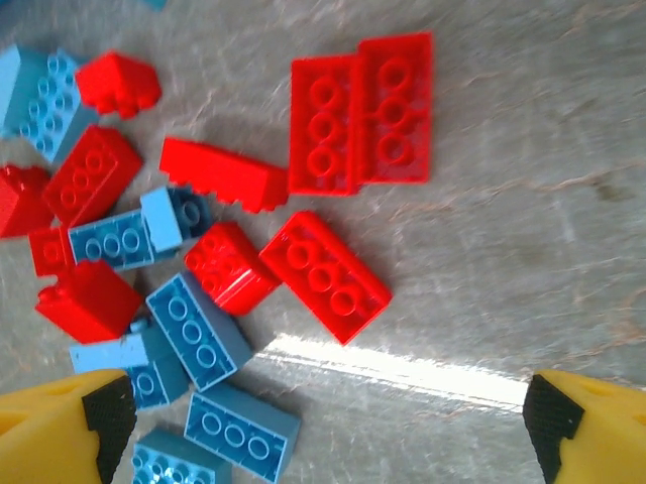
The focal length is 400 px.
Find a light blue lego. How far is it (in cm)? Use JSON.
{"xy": [209, 345], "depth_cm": 22.5}
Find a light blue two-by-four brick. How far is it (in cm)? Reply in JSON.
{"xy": [117, 239], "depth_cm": 23.8}
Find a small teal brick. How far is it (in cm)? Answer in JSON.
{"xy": [176, 214], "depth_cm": 21.1}
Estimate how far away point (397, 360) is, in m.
0.21
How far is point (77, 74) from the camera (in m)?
0.22
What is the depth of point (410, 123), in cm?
17.6
